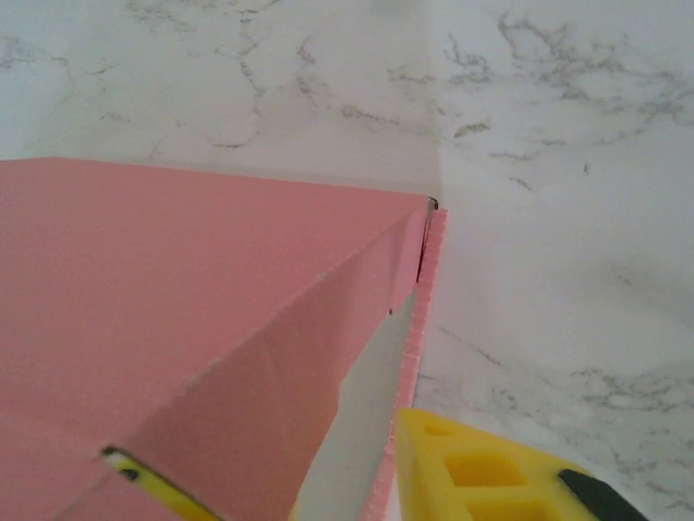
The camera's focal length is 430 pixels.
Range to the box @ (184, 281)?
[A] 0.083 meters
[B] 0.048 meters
A
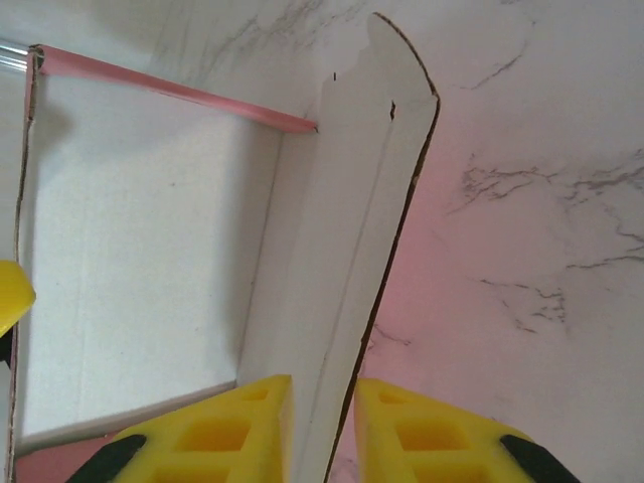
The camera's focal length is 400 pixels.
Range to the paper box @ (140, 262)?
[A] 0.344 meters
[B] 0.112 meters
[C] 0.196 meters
C
